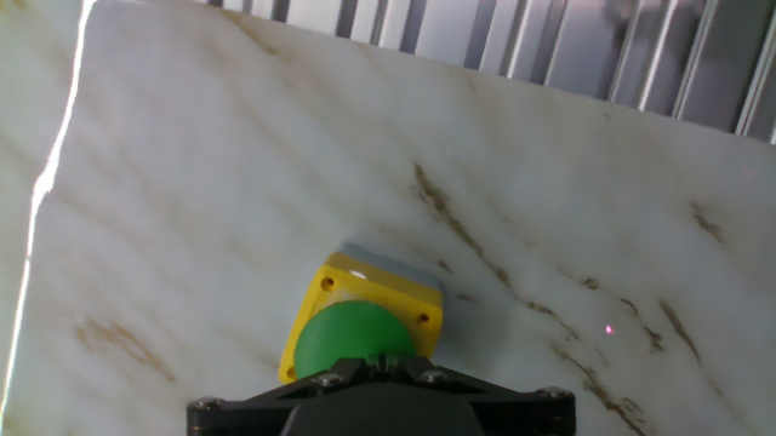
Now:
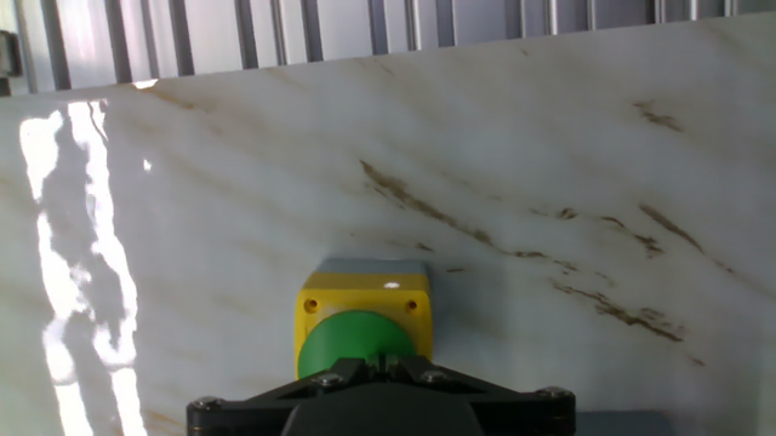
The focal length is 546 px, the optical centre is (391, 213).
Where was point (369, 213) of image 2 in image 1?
[404, 215]
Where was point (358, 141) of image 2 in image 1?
[420, 143]
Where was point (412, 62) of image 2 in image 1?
[500, 87]
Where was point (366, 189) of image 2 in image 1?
[411, 192]
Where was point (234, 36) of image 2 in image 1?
[340, 1]
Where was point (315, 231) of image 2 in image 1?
[346, 214]
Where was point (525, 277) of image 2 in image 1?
[528, 329]
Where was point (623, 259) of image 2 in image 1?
[626, 345]
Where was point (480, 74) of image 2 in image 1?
[559, 123]
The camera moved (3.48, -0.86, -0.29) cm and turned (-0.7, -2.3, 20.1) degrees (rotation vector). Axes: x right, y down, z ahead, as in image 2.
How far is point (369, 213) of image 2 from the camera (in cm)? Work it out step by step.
In image 1: (404, 215)
Lens distortion: small
With the camera's turn undone = (404, 215) rotated by (0.7, 2.3, -20.1) degrees = (424, 200)
Parallax in x = 424 - 369 = 55 px
Pixels from centre = 424 - 391 = 33 px
Depth = (focal length · move right - pixels from centre · move ahead) / parallax = (546 · 3.48 - 33 · (-0.29)) / 55 = (1900.08 - (-9.57)) / 55 = 1909.65 / 55 = 34.7 cm
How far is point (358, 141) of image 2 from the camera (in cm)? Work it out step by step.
In image 1: (420, 143)
Lens distortion: small
With the camera's turn undone = (420, 143) rotated by (0.7, 2.3, -20.1) degrees = (415, 127)
Parallax in x = 415 - 358 = 57 px
Pixels from centre = 415 - 391 = 24 px
Depth = (focal length · move right - pixels from centre · move ahead) / parallax = (546 · 3.48 - 24 · (-0.29)) / 57 = (1900.08 - (-6.96)) / 57 = 1907.04 / 57 = 33.5 cm
